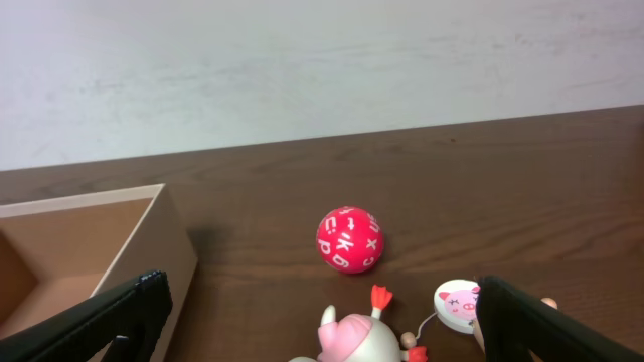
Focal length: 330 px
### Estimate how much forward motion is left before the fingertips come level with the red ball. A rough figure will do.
About 17 cm

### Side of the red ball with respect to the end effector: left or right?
Right

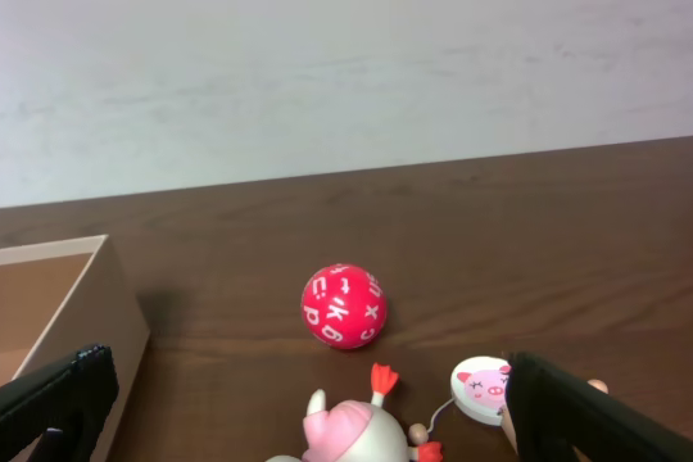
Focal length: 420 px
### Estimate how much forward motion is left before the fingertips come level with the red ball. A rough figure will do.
About 17 cm

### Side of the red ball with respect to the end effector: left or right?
Right

